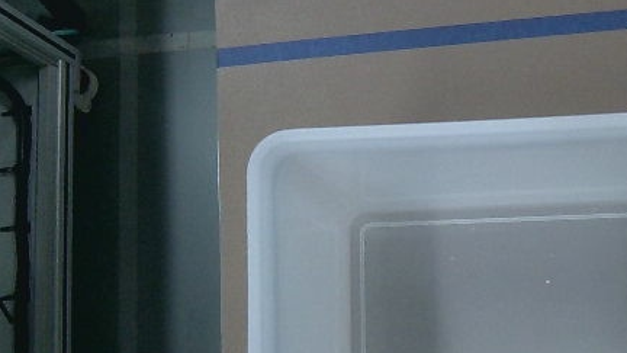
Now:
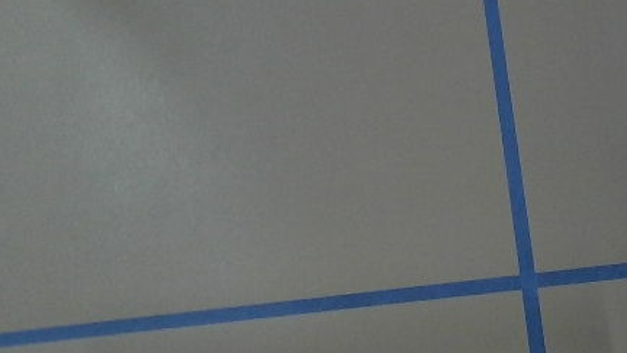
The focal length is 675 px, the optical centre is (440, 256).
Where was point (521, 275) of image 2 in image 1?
out of view
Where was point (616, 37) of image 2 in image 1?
out of view
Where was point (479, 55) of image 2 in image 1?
out of view
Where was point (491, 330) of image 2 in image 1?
out of view
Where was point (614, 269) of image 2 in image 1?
out of view
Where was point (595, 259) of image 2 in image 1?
out of view
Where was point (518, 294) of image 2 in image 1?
out of view
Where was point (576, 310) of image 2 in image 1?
out of view
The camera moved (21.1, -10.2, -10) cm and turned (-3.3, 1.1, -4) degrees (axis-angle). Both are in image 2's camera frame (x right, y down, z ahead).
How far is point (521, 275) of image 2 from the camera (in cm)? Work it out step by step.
In image 1: out of view, so can't triangulate
Depth by eye ~ 40.5 cm
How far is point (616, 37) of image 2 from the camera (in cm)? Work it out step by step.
In image 1: out of view, so can't triangulate
Depth by eye ~ 40.9 cm
